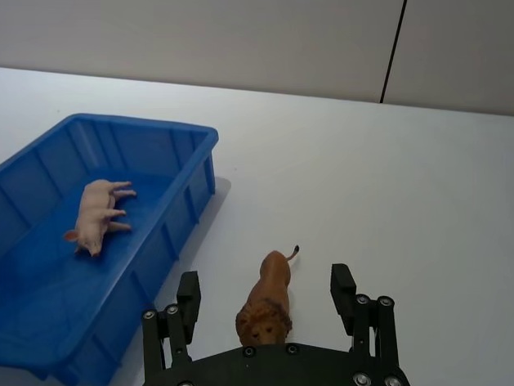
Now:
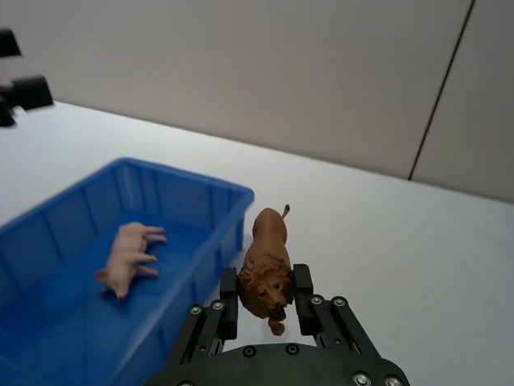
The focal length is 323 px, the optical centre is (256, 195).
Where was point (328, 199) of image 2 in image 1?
[298, 132]
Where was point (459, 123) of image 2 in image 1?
[425, 33]
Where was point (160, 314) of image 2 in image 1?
[129, 260]
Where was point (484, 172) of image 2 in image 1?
[452, 84]
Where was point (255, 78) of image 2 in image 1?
[207, 11]
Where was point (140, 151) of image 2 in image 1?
[97, 108]
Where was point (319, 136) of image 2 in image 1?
[283, 67]
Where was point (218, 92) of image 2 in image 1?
[170, 32]
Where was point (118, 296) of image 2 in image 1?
[92, 254]
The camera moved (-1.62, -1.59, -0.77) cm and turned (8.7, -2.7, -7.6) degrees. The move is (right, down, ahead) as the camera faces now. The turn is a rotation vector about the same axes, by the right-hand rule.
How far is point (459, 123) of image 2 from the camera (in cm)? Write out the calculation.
Match in image 1: (425, 33)
Lens distortion: small
With the camera's turn undone = (425, 33) rotated by (-8.7, 2.7, 7.6) degrees = (451, 110)
Parallax in y = 110 - 123 = -13 px
Pixels from centre = 110 - 195 = -85 px
Depth = (focal length · move down - pixels from centre · move ahead) / parallax = (323 · (-1.59) - (-85) · (-0.77)) / (-13) = (-513.57 - 65.45) / (-13) = -579.02 / (-13) = 44.5 cm
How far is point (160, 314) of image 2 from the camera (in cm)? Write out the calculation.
Match in image 1: (129, 260)
Lens distortion: small
With the camera's turn undone = (129, 260) rotated by (-8.7, 2.7, 7.6) degrees = (131, 294)
Parallax in x = 131 - 160 = -29 px
Pixels from centre = 131 - 256 = -125 px
Depth = (focal length · move right - pixels from centre · move ahead) / parallax = (323 · (-1.62) - (-125) · (-0.77)) / (-29) = (-523.26 - 96.25) / (-29) = -619.51 / (-29) = 21.4 cm
